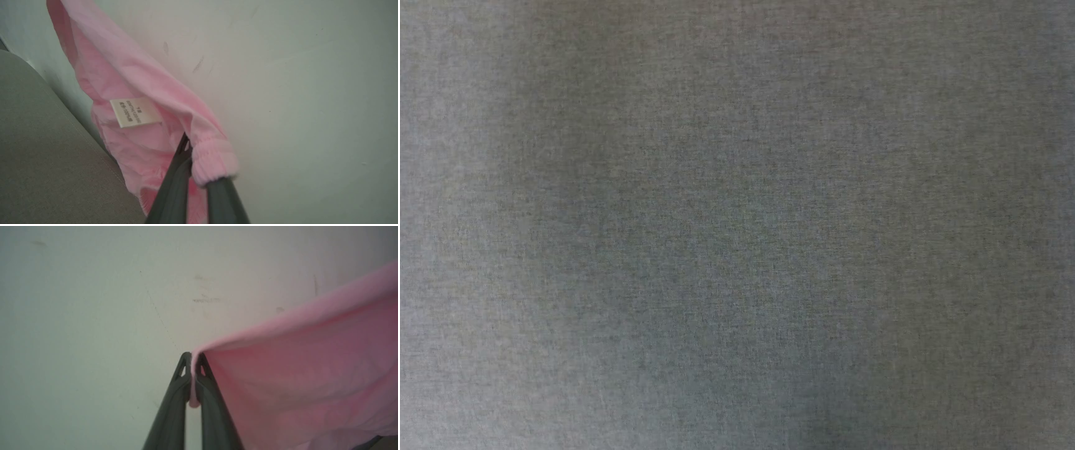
Query: From this vantage point, how far off is the garment located at [295, 375]? (in centimeters) Tell me briefly.
Result: Roughly 14.7 centimetres.
Query: how far away is the point at [329, 354] from the camera in this shot
(in centimeters) Tell me briefly.
Result: That's 14.9 centimetres.
Query: Q: distance between the garment located at [295, 375] and the point at [329, 358]? (in centimeters) Tell me briefly.
Result: Roughly 4.0 centimetres in a straight line.
